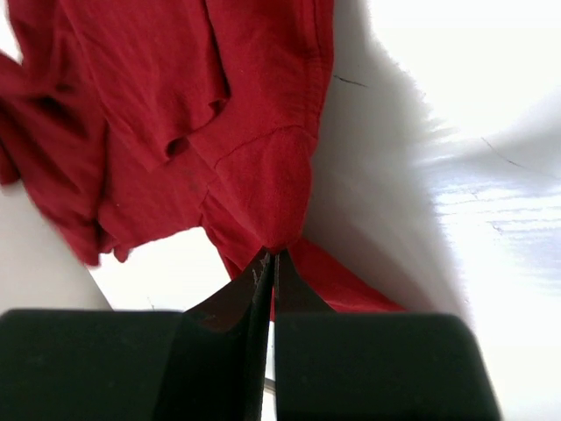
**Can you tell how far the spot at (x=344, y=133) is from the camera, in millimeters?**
The depth is 175 millimeters.

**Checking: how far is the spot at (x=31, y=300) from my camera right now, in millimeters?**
Around 695 millimeters.

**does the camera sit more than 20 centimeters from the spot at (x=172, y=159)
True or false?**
True

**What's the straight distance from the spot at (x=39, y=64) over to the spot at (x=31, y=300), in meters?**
Around 0.60 meters.

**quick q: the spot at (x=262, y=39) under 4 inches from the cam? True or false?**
False

